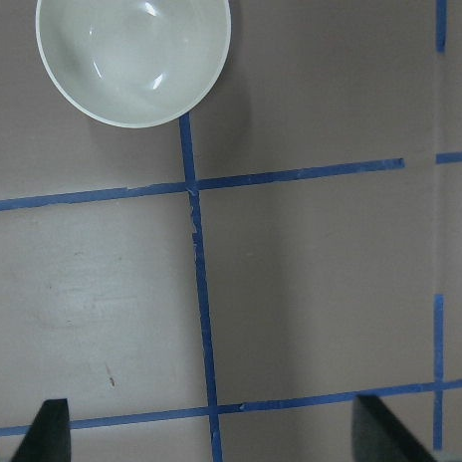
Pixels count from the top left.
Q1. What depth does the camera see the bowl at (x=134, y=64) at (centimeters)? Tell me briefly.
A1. About 42.4cm.

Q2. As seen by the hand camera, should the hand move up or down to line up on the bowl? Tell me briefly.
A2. Up, in the image.

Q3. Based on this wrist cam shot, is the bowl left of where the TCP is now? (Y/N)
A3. Y

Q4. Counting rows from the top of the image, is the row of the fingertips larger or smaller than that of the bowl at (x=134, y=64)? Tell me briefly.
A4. The row number is larger for the fingertips.

